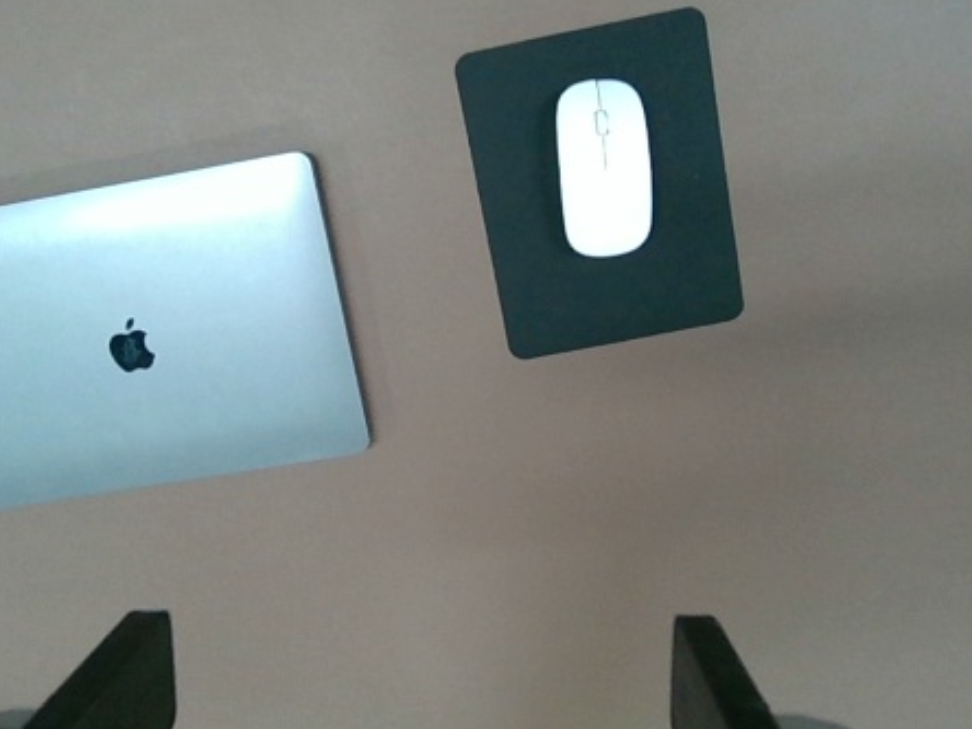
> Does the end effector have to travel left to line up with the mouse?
no
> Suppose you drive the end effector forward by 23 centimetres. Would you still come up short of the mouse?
yes
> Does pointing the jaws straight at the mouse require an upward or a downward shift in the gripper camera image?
up
